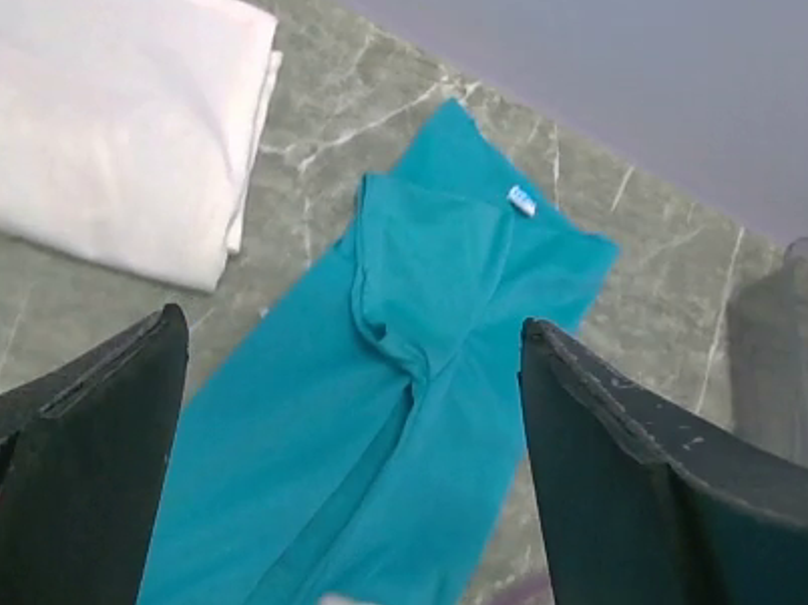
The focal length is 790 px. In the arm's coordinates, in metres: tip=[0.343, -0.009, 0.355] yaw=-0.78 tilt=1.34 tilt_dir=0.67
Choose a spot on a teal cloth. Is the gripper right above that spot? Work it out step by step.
Teal cloth: at (348, 455)
Spot straight below the gripper: (72, 502)
Error right in the image ≈ 0.161 m
Error up in the image ≈ 0.039 m
Image right, in the arm's axes = (cos(yaw), sin(yaw)) = (cos(-0.78), sin(-0.78)) = (0.711, -0.703)
Image up, in the arm's axes = (-sin(yaw), cos(yaw)) = (0.703, 0.711)
Move = error right × image right + error up × image up = 0.161 × (0.711, -0.703) + 0.039 × (0.703, 0.711) = (0.142, -0.085) m
New position = tip + move = (0.343, -0.009) + (0.142, -0.085) = (0.485, -0.094) m
Length of the move = √(0.142² + (-0.085)²) = 0.165 m
Lined up (within 0.02 m)? 0.165 ≥ 0.02, so no
